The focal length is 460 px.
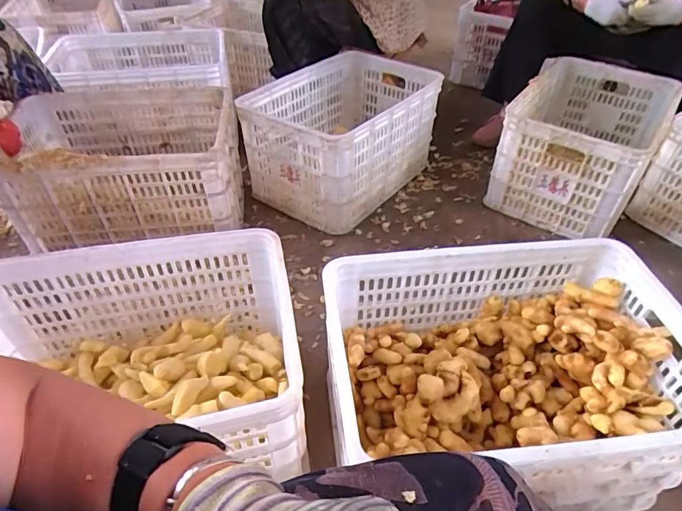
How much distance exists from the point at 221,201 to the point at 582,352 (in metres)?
0.801

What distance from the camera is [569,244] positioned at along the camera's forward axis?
2.544ft

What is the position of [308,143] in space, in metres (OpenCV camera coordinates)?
(-0.075, -0.260, 1.073)

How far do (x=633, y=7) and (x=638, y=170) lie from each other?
1.768ft

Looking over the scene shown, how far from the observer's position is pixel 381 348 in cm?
80.7

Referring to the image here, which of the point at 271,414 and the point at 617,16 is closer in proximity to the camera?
the point at 271,414

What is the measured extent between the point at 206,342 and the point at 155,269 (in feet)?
0.545

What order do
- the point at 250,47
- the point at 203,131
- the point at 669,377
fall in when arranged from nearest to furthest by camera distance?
the point at 669,377, the point at 203,131, the point at 250,47

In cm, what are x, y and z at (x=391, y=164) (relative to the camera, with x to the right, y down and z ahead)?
(14.2, -25.3, 128.9)

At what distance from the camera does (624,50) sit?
139.6cm

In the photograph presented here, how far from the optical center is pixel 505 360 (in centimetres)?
80.0

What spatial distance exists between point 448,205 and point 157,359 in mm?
887

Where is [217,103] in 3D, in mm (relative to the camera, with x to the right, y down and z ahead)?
(-323, -399, 1224)

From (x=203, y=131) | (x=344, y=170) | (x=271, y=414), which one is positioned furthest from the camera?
(x=203, y=131)

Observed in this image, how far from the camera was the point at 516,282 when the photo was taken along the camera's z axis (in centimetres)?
82.2

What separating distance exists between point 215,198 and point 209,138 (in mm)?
357

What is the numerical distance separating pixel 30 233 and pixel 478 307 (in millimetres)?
984

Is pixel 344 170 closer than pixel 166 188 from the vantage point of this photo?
No

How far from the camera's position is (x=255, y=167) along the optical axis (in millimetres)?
1280

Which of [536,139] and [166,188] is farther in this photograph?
[536,139]

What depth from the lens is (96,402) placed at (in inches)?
11.20

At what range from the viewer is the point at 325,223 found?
1192mm

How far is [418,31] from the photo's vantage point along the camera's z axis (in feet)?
5.116
